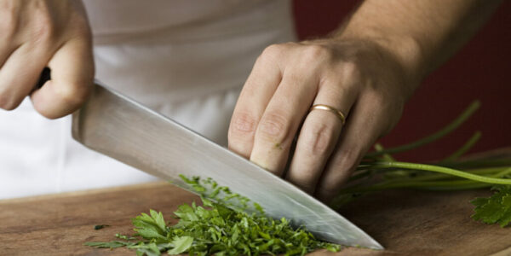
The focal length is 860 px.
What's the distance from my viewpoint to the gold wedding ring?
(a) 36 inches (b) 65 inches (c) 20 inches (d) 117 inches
c
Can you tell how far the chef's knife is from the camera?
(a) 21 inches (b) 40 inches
a
